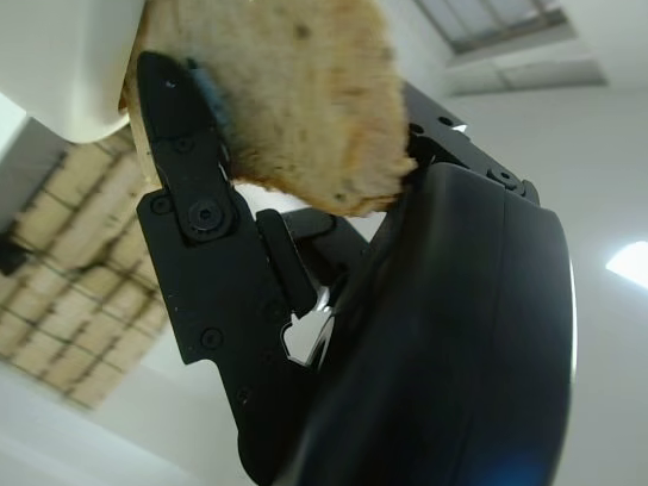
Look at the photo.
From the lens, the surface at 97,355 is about 3.26 m away.
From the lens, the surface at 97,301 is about 3.06 m away.
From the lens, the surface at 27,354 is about 3.21 m away.
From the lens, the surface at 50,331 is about 3.14 m away.
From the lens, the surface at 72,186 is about 2.67 m away.
